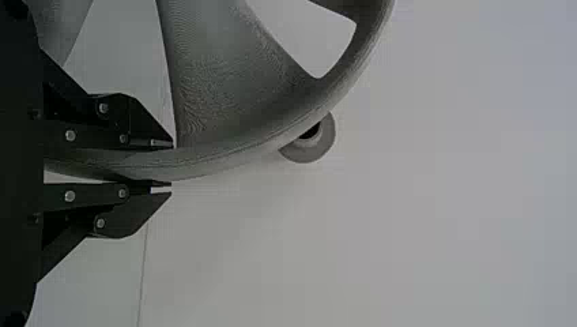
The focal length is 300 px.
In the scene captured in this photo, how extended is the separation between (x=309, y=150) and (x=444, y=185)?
206mm

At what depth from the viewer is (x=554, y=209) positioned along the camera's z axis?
37.4 cm

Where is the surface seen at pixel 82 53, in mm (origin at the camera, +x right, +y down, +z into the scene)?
(-287, -155, 401)

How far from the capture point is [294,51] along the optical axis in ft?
1.286

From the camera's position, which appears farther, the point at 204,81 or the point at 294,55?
the point at 294,55

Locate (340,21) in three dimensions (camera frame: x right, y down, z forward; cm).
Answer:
(6.8, -19.4, 39.0)

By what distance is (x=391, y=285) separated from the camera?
14.81 inches

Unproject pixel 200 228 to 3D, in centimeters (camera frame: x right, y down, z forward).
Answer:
(-11.7, 8.2, 38.6)

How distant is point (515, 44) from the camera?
1.256ft

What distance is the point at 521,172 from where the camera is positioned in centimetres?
37.7

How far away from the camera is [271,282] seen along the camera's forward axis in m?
0.381

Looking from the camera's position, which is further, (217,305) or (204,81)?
(217,305)

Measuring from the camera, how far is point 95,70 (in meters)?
0.400

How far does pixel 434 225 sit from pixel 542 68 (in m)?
0.250

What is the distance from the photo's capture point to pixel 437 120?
0.382 meters

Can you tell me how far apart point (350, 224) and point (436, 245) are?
0.373 ft

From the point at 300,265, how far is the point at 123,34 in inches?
15.47

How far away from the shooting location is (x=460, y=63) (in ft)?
1.260

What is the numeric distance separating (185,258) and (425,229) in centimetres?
31.4

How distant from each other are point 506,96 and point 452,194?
0.485 ft

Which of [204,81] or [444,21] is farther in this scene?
[444,21]
